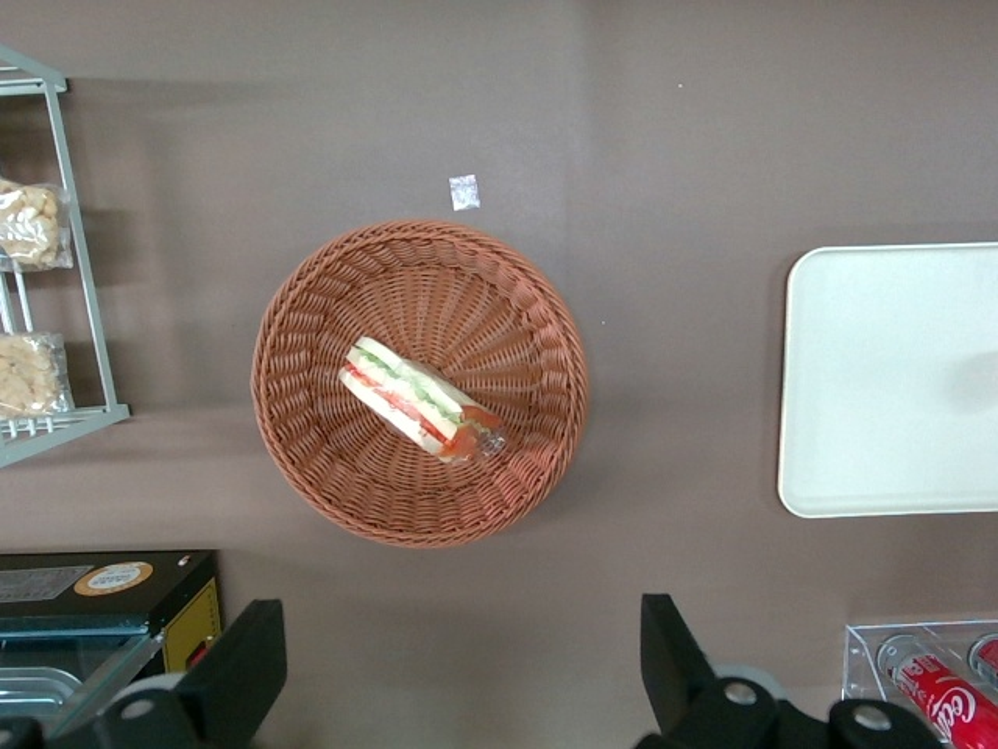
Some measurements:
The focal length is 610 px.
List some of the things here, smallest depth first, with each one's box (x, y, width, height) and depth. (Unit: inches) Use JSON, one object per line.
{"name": "clear snack bag", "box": [0, 178, 73, 94], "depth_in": 18.9}
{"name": "clear snack bag", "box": [0, 332, 73, 86], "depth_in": 18.9}
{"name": "wrapped sandwich", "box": [338, 337, 167, 125], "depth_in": 19.2}
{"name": "black and yellow box", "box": [0, 551, 223, 150], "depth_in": 19.3}
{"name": "red soda can", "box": [876, 635, 122, 114], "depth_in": 20.7}
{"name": "brown wicker basket", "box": [253, 220, 335, 328], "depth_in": 21.9}
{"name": "light gray metal rack", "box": [0, 44, 129, 423], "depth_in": 22.4}
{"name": "white tray", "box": [778, 243, 220, 273], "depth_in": 22.9}
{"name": "clear plastic bin", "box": [842, 618, 156, 97], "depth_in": 24.8}

